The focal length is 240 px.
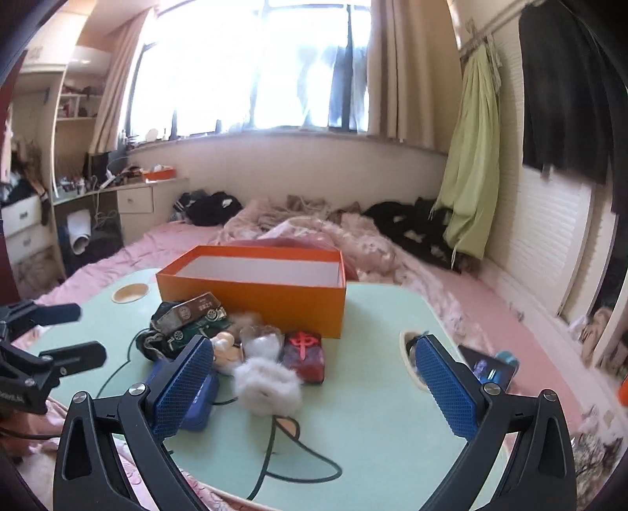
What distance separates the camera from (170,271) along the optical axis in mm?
292

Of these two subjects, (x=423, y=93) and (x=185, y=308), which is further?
(x=423, y=93)

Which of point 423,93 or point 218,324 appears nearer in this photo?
point 218,324

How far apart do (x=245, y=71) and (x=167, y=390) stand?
6.389 ft

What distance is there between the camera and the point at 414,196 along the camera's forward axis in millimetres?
1431

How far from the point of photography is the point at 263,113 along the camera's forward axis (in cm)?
140.6

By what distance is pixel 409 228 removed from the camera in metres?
1.335

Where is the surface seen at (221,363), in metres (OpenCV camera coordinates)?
(-0.085, 0.089, 0.200)

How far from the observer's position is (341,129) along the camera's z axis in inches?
54.43

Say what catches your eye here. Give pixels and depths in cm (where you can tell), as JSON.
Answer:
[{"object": "phone", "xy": [486, 370]}, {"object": "blue case", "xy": [196, 405]}, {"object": "red block", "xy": [304, 356], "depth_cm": 21.0}, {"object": "mint green lap table", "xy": [373, 413], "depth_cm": 17.6}, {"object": "silver toy car", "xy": [188, 311], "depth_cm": 20.8}, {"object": "empty orange box", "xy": [255, 289], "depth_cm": 26.2}]

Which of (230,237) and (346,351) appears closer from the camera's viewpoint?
(346,351)

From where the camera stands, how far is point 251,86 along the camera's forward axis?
1.317 metres

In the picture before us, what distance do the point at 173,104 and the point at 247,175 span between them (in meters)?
0.992

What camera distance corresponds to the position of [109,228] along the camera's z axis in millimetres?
1339

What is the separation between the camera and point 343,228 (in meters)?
1.272

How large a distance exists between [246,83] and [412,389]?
1.902m

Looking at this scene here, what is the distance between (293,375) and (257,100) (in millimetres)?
1768

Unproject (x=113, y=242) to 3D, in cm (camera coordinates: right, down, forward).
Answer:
(-146.3, -18.0, 131.5)
